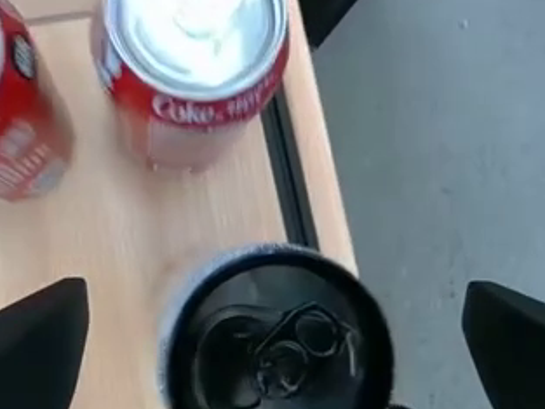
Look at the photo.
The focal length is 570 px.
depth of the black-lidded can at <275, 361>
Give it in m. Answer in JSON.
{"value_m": 0.120}
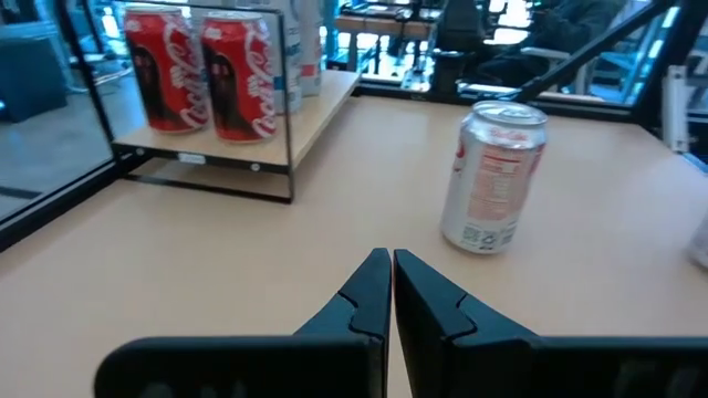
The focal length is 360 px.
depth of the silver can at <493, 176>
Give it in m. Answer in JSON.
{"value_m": 0.276}
